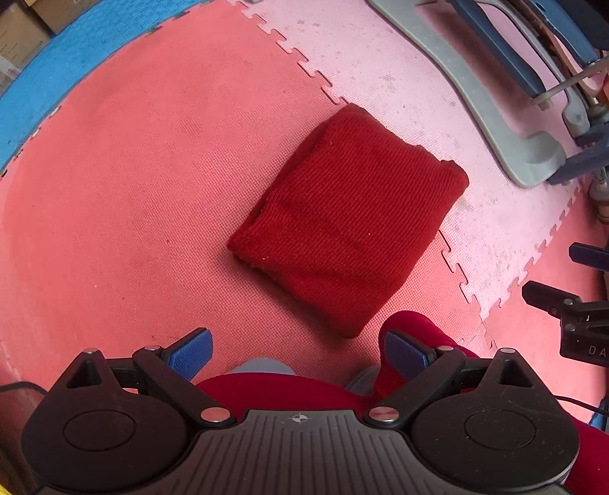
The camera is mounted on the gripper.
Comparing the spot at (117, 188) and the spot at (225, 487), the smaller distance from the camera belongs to the spot at (225, 487).
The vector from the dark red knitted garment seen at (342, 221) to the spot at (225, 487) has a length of 15 inches.
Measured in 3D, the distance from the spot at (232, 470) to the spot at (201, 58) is 25 inches.
